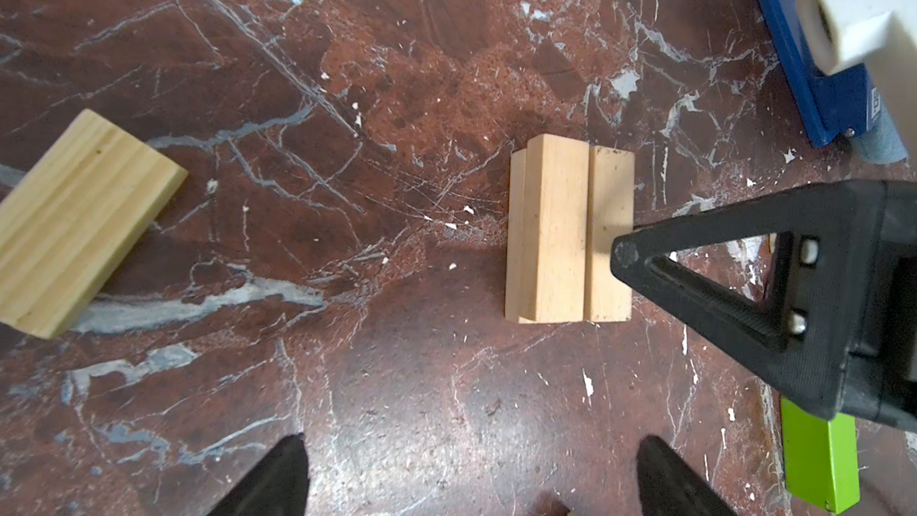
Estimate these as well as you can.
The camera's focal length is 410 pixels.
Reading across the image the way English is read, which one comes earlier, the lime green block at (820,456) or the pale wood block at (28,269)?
the pale wood block
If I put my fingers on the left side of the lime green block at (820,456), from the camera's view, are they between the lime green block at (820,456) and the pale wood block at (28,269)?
yes
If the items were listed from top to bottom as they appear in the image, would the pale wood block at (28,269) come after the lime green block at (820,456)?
no
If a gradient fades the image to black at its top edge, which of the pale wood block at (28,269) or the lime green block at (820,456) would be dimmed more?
the pale wood block
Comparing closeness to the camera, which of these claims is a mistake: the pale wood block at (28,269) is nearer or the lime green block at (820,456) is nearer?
the lime green block is nearer
